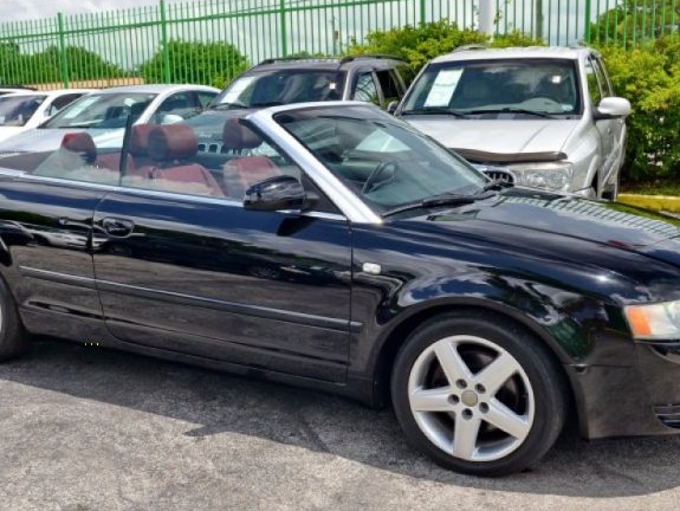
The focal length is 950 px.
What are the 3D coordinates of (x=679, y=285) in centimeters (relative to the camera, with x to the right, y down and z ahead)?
(131, 12, 367)

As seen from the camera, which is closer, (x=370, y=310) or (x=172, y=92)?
(x=370, y=310)

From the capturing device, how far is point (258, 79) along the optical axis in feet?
34.2

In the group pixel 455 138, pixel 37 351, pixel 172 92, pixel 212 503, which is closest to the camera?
pixel 212 503

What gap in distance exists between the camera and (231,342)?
14.2ft

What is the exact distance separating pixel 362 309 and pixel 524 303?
2.30 feet

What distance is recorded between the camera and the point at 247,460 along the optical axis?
4008mm

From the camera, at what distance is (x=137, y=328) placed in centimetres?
463

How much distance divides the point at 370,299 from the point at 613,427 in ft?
3.55

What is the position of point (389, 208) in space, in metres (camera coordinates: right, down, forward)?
(0.22, -0.21, 4.19)

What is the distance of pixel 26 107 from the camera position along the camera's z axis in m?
13.3

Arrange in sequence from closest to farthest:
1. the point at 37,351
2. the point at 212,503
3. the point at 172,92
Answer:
the point at 212,503, the point at 37,351, the point at 172,92

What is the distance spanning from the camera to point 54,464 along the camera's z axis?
3991 mm

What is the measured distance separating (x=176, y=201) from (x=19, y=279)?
111 centimetres

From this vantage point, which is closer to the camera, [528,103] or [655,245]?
[655,245]

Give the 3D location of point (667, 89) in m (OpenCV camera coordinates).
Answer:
(3.70, -1.87, 10.82)

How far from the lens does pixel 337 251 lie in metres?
4.02

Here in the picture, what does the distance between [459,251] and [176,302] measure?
1.41 meters

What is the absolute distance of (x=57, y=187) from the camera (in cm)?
493

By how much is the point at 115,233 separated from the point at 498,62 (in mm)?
5188

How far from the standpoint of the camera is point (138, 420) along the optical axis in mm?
4480

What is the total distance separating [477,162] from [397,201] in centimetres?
314

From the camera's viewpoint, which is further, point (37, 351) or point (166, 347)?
point (37, 351)
